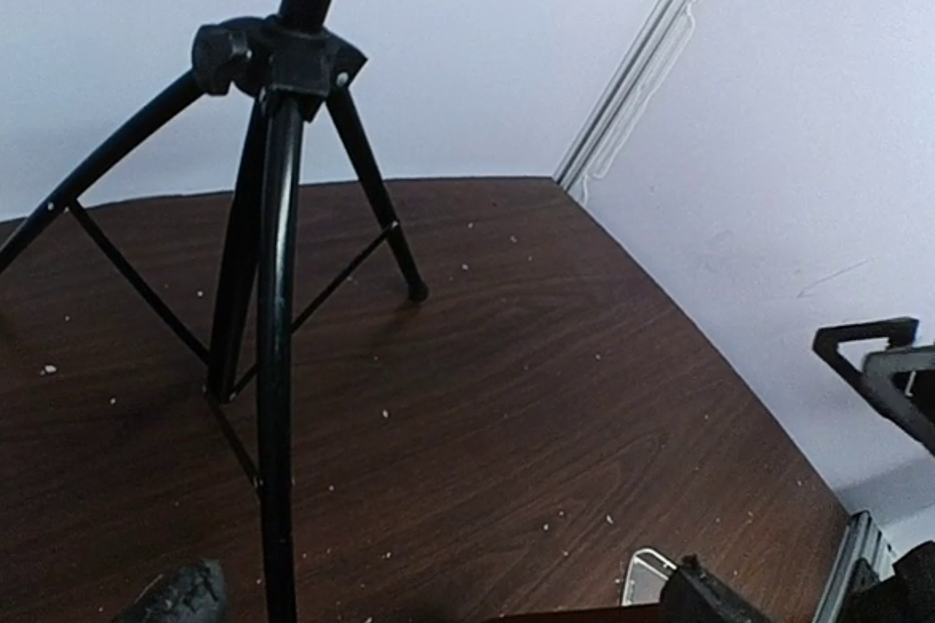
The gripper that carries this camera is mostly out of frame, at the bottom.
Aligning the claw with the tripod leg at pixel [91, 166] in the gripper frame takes 18.0 cm left and 6.5 cm up.
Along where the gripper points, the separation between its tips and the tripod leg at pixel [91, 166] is 17.4 cm.
